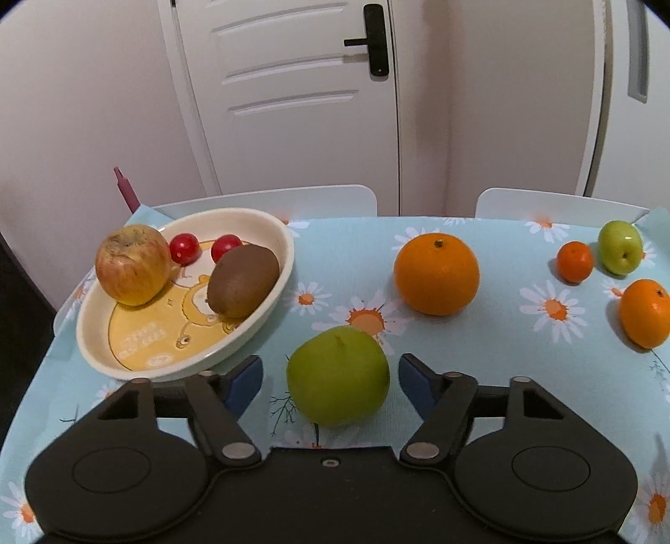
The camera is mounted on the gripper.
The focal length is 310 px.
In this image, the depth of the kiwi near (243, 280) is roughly 20.7 centimetres.
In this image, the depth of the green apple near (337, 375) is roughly 13.4 centimetres.
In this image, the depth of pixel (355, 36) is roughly 79.2 centimetres.
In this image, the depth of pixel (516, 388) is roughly 8.3 centimetres.
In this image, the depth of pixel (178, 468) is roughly 5.1 centimetres.
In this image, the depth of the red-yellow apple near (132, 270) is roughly 21.2 centimetres.
